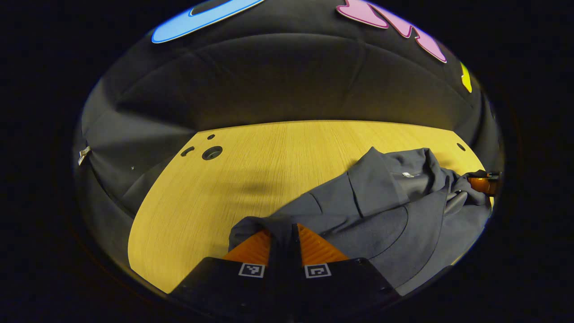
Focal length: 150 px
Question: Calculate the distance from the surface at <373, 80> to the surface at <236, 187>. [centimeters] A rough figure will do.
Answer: About 37 cm, straight-line.

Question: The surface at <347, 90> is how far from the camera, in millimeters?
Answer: I'd say 255 mm.

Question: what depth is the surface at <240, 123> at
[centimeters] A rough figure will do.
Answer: Looks like 35 cm.

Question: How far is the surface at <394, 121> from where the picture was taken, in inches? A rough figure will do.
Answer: Around 13 in.

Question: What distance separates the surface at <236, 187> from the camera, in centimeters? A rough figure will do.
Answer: The depth is 21 cm.

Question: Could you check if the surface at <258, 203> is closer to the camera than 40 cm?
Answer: Yes.

